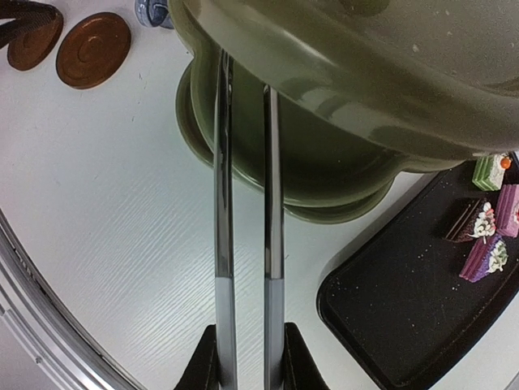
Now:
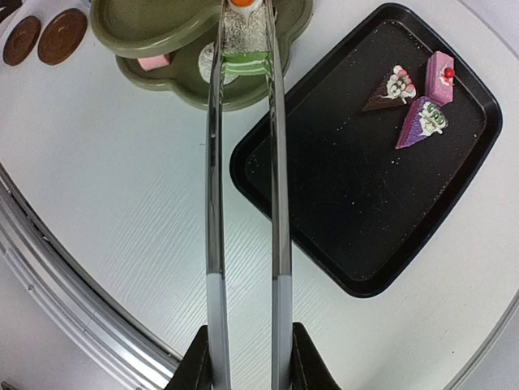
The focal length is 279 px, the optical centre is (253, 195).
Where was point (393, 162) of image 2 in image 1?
[453, 288]
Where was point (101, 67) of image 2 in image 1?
[150, 115]
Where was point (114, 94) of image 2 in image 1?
[168, 163]
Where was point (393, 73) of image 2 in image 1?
[483, 210]
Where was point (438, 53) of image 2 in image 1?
[516, 187]
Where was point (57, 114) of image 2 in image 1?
[79, 163]
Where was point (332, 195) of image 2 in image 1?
[398, 319]
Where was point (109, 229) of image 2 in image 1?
[151, 327]
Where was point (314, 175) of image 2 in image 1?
[388, 300]
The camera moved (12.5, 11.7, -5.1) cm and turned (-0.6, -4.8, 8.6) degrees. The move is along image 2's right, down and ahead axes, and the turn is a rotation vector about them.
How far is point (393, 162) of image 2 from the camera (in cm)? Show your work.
In image 1: (453, 288)
Lens distortion: too large to triangulate
Depth by eye ≈ 31.3 cm
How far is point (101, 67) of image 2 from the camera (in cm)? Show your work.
In image 1: (150, 115)
Lens distortion: too large to triangulate
Depth by eye ≈ 34.5 cm
